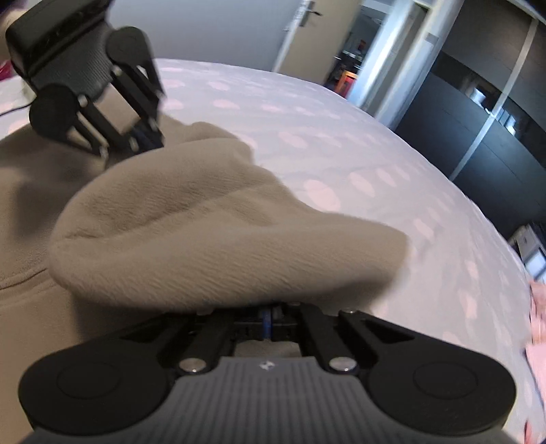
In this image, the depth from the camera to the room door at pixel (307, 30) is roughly 164.6 cm.
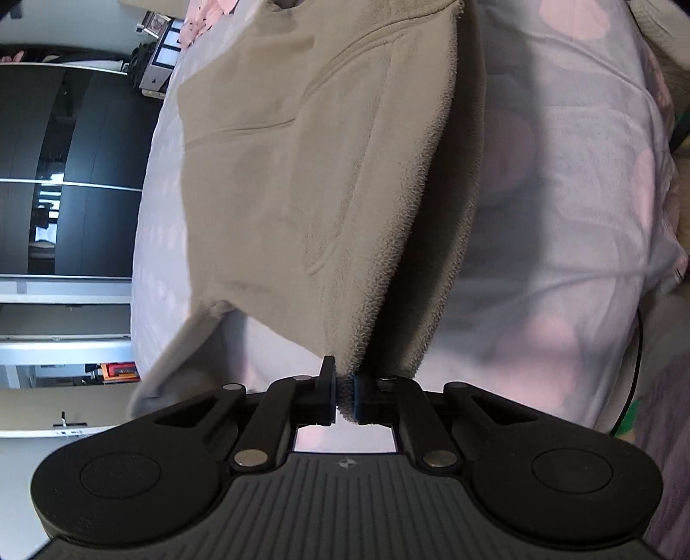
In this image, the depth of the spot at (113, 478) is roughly 4.3 cm.
